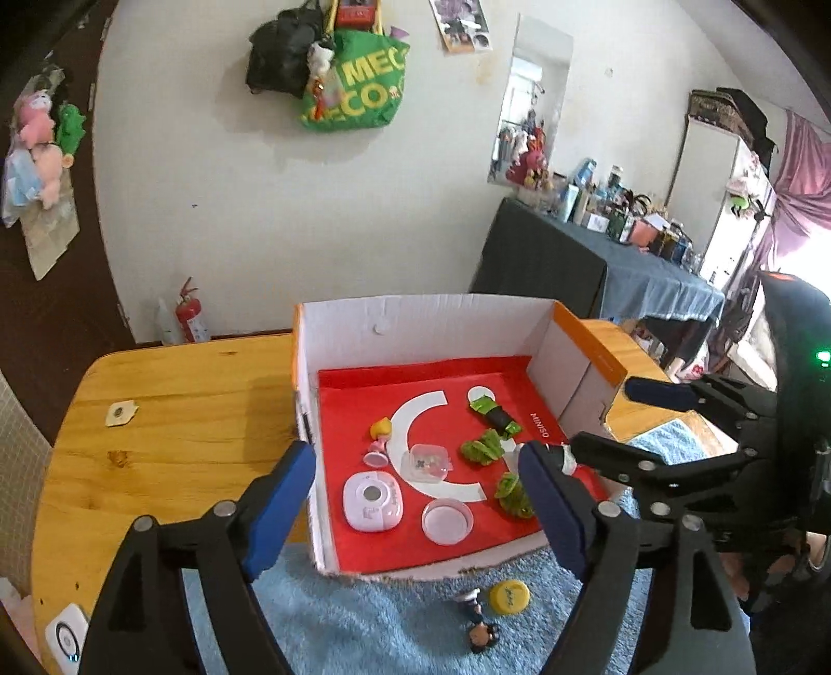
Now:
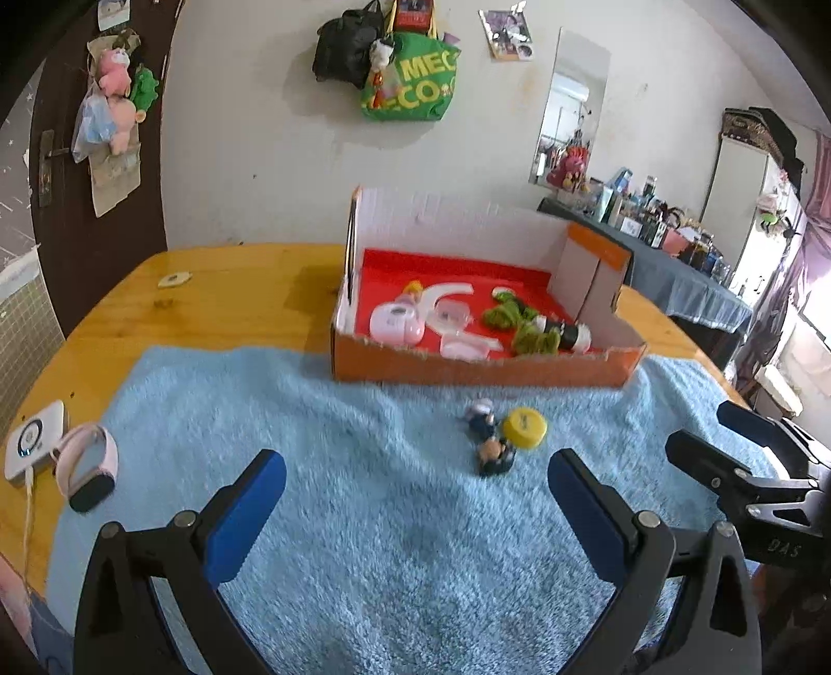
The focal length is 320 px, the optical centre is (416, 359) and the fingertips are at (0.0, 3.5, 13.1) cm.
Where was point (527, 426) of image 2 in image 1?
[512, 600]
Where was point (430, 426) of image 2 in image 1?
[424, 613]
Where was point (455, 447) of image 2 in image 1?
[449, 632]
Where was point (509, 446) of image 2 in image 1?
[496, 628]
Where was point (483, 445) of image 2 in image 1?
[472, 628]
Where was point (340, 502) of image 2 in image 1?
out of view
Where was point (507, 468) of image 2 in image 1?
[495, 642]
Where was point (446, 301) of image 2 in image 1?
[421, 445]
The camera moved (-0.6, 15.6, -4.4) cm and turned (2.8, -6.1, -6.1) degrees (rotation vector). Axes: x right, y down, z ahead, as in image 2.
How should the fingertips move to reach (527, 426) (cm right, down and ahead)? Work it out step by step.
In image 1: (512, 600)
Lens distortion: too large to triangulate
Depth ≈ 21.4 cm
Right of the camera ≈ 7.9 cm
Down from the camera ≈ 4.7 cm
From the fingertips = (right, down, depth) − fingertips = (7.9, 4.7, 21.4) − (0.0, 3.5, 13.1) = (7.9, 1.2, 8.3) cm
Between the fingers? no
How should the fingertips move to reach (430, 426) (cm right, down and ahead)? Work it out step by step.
In image 1: (424, 613)
Lens distortion: too large to triangulate
Depth ≈ 21.7 cm
Right of the camera = (x − centre x) × depth / focal length = (430 − 416) × 21.7 / 320 = 0.9 cm
Down from the camera = (y − centre y) × depth / focal length = (426 − 359) × 21.7 / 320 = 4.5 cm
From the fingertips = (right, down, depth) − fingertips = (0.9, 4.5, 21.7) − (0.0, 3.5, 13.1) = (0.9, 1.0, 8.6) cm
Between the fingers? no
